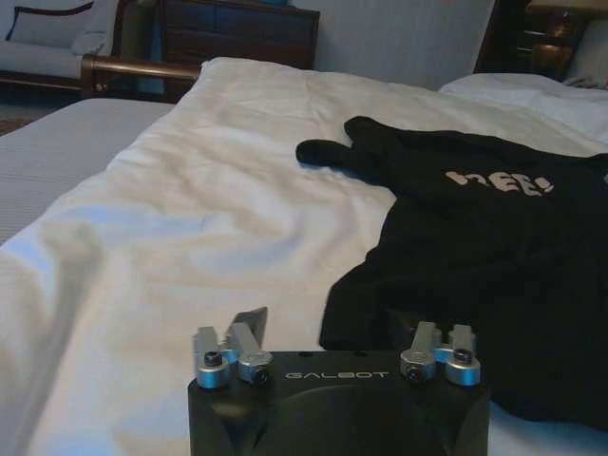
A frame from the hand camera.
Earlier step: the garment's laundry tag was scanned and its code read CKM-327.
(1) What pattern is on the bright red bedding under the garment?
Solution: The bedding under the garment is white, not bright red, and it looks plain.
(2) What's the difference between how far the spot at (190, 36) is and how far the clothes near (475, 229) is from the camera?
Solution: Approximately 235.9 cm
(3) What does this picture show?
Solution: A robot gripper is held over a bed with white bedding, where a black garment with pale lettering lies spread out, with wooden furniture in the background.
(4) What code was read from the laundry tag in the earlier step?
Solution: The laundry tag code was CKM-327.
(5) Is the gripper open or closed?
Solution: The gripper is open.
